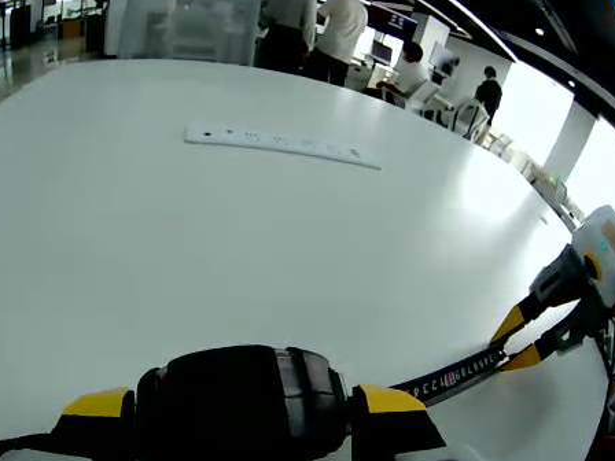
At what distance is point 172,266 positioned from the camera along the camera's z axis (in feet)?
0.62

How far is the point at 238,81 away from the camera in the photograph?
0.58 meters

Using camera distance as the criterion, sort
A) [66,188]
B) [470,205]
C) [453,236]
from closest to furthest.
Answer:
[66,188] → [453,236] → [470,205]

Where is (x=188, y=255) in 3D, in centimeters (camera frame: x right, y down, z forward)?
(-8.6, 1.8, 20.0)

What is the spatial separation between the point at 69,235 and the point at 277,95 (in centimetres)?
50.4

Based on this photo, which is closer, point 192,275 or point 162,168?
point 192,275

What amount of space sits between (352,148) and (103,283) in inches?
15.62

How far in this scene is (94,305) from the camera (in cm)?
14.3

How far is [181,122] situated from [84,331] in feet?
1.02

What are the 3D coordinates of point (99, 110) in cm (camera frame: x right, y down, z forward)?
(-30.1, -19.0, 33.1)

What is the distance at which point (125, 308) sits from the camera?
0.498ft

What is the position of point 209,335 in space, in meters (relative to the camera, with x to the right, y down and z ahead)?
(-0.058, 0.063, 0.161)

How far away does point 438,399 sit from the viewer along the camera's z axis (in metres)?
0.17

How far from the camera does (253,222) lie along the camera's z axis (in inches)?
9.76

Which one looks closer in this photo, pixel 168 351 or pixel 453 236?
pixel 168 351

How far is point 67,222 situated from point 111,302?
0.09m

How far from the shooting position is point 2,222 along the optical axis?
0.484ft

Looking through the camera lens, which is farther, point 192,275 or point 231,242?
point 231,242

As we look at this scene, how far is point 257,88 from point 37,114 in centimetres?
44.0

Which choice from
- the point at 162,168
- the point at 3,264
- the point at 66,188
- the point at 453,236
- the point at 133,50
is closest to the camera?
the point at 3,264

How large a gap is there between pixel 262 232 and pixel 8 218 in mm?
236

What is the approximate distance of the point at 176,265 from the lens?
7.48 inches

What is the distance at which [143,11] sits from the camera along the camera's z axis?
0.66m
